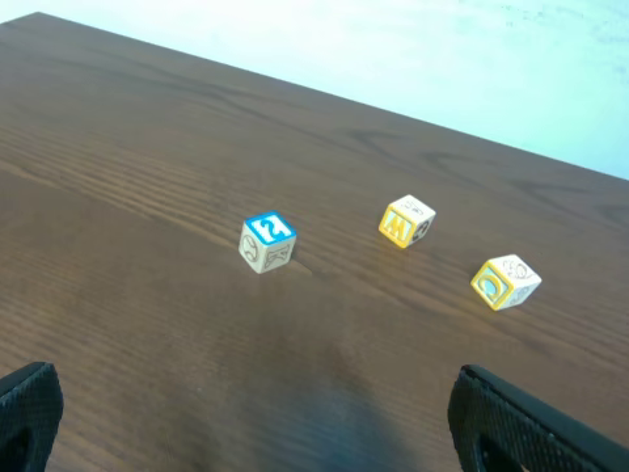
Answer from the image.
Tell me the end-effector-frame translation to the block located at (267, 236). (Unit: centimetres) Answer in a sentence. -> The TCP reaches the block located at (267, 236) after a tool-frame translation of 1.1 centimetres to the right, 6.1 centimetres down and 20.1 centimetres forward.
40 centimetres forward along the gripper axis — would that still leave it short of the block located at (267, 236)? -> no
